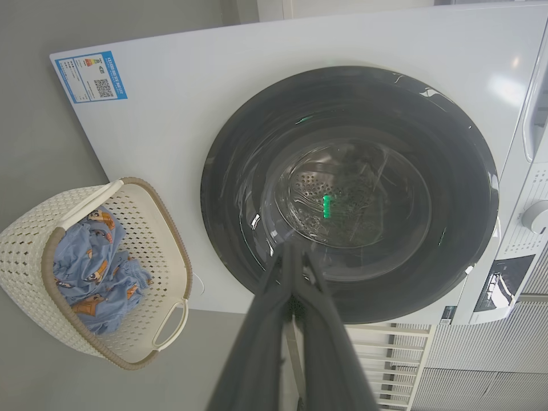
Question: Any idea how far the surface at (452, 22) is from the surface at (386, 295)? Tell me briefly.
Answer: Approximately 43.9 centimetres.

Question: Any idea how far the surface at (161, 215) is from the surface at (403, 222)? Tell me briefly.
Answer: Approximately 43.7 centimetres.

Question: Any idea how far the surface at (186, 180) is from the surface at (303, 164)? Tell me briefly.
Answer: Approximately 20.4 centimetres.

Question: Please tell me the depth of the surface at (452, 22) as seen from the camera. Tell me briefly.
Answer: Looks like 29.7 centimetres.

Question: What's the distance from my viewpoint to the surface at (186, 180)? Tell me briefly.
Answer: 50.7 centimetres.

